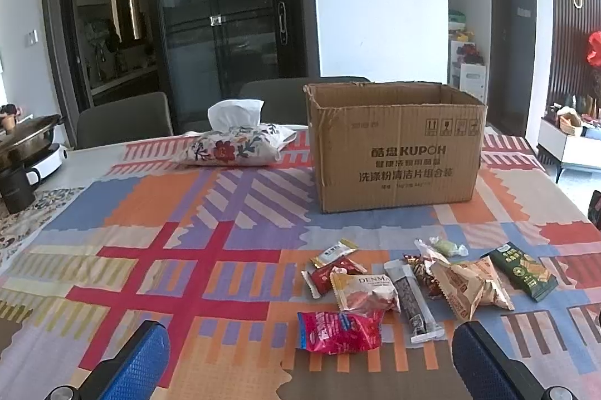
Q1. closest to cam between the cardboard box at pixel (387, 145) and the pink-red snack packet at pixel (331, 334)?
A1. The pink-red snack packet

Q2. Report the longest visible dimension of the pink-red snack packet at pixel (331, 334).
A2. ~2.6 in

